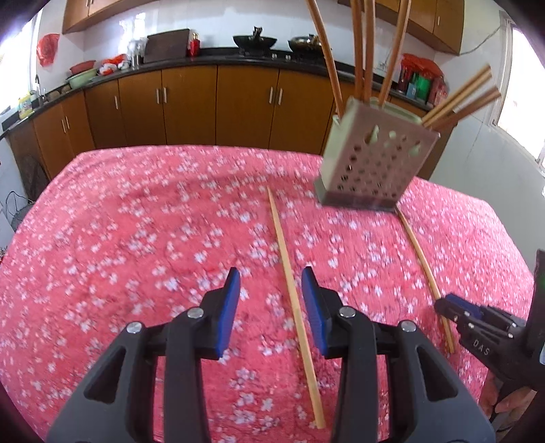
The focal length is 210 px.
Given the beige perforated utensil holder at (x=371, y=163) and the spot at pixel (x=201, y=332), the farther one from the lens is the beige perforated utensil holder at (x=371, y=163).
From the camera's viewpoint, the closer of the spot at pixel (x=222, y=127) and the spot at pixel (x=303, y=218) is the spot at pixel (x=303, y=218).
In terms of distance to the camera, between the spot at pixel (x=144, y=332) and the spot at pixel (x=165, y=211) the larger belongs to the spot at pixel (x=165, y=211).
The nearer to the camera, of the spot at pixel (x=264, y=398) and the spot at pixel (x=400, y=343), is the spot at pixel (x=400, y=343).
